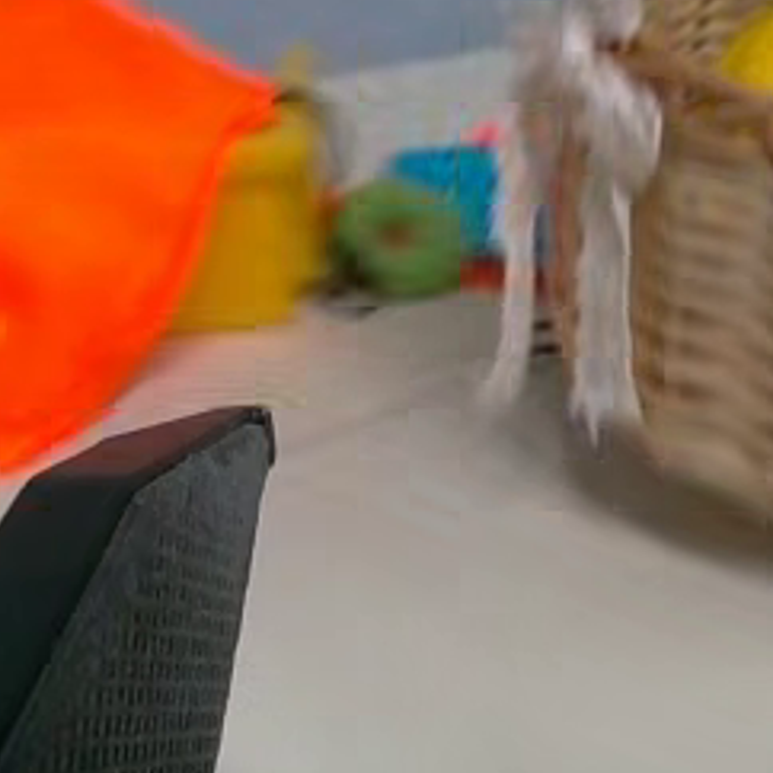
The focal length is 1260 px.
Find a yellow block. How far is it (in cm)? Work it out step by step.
Position in the image: (260, 260)
Edges: (236, 327), (308, 115)
Apparent span = √((308 - 236)² + (327 - 115)²) = 224 px
True span ≈ 8.3 cm
Distance = focal length × true span / apparent span = 1260 × 8.3 / 224 = 46.7 cm
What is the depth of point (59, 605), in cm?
6.6
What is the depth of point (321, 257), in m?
0.491
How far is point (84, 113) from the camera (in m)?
0.433
